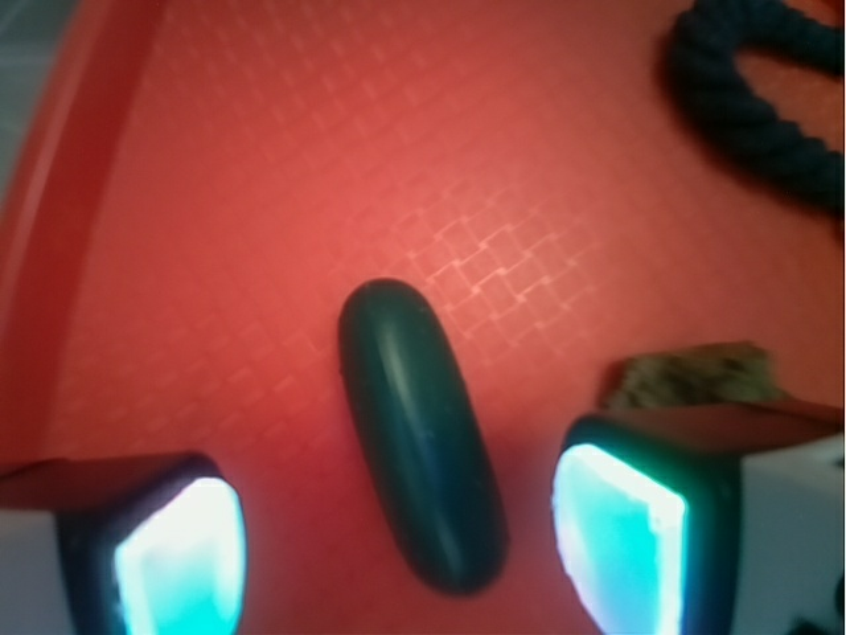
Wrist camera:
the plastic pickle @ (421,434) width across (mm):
24
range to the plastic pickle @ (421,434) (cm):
8.5
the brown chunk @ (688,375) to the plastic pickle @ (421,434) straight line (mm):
58
